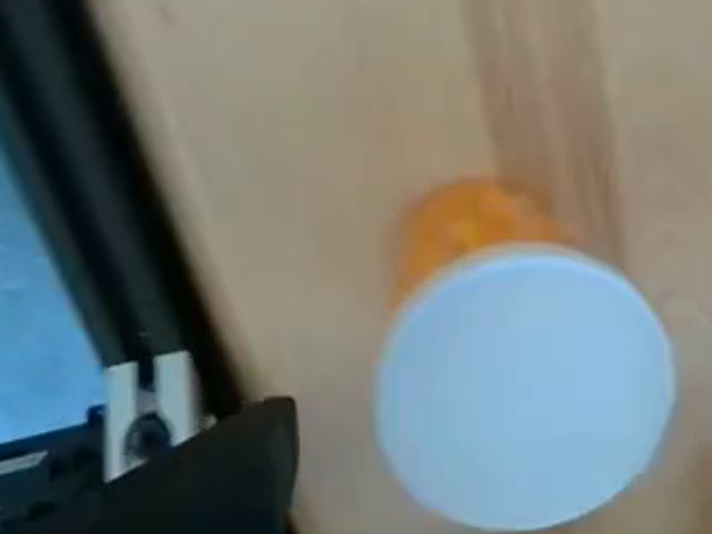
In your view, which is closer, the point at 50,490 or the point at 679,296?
the point at 679,296

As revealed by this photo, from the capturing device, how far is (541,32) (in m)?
0.153

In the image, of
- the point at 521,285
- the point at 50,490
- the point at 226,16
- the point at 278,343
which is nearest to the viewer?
the point at 521,285

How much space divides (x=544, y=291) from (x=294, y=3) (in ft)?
0.296

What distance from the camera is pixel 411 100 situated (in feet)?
0.526

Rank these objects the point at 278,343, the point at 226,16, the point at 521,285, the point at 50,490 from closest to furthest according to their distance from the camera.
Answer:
the point at 521,285
the point at 226,16
the point at 278,343
the point at 50,490

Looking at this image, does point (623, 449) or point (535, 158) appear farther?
point (535, 158)

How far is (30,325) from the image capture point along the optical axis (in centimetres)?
110.6

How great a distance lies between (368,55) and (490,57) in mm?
26

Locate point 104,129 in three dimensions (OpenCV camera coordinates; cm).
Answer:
(-5.2, -2.9, 16.7)

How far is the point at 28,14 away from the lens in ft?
0.522

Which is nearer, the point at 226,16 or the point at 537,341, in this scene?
the point at 537,341

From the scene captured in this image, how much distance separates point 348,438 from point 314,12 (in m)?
0.103

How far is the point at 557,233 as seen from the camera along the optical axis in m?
0.158

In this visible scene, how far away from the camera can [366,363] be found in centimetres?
18.3

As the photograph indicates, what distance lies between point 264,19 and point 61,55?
0.136 feet

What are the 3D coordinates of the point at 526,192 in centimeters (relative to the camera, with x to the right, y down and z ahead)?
(3.9, -1.7, 16.4)

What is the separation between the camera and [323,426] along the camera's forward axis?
0.190m

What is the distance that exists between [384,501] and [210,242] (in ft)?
0.270

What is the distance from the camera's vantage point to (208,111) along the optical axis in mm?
166

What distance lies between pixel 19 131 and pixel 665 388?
0.139 metres

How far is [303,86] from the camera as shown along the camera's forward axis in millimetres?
162

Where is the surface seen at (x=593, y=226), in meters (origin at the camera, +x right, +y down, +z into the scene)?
(0.056, -0.010, 0.165)
